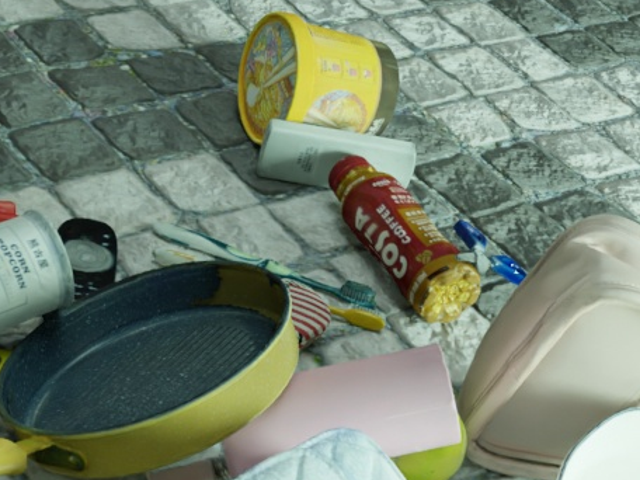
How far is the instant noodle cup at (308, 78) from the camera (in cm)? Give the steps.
Opposite edges: (238, 78), (398, 78)
Physical size across the view ~ 14.6 cm
Size in the image = 398 - 238 = 160 px
Focal length ~ 1290 px
Distance from the camera = focal length * physical size / size in the image = 1290 * 14.6 / 160 = 117.7 cm
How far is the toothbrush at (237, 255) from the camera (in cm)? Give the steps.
Opposite edges: (152, 230), (375, 301)
Physical size across the view ~ 18.7 cm
Size in the image = sqrt((375 - 152)**2 + (301 - 230)**2) = 234 px
Distance from the camera = focal length * physical size / size in the image = 1290 * 18.7 / 234 = 103.1 cm
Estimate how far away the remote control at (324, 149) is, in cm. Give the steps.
Opposite edges: (260, 146), (413, 172)
Physical size across the view ~ 13.6 cm
Size in the image = sqrt((413 - 260)**2 + (172 - 146)**2) = 155 px
Distance from the camera = focal length * physical size / size in the image = 1290 * 13.6 / 155 = 113.2 cm
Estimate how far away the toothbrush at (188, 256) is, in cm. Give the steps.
Opposite edges: (157, 250), (387, 322)
Physical size across the view ~ 18.9 cm
Size in the image = sqrt((387 - 157)**2 + (322 - 250)**2) = 241 px
Distance from the camera = focal length * physical size / size in the image = 1290 * 18.9 / 241 = 101.2 cm
